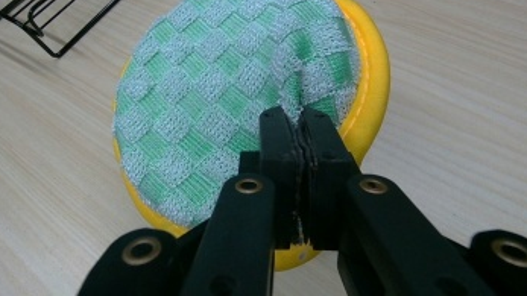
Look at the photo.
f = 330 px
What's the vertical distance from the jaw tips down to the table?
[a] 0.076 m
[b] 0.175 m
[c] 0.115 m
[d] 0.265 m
c
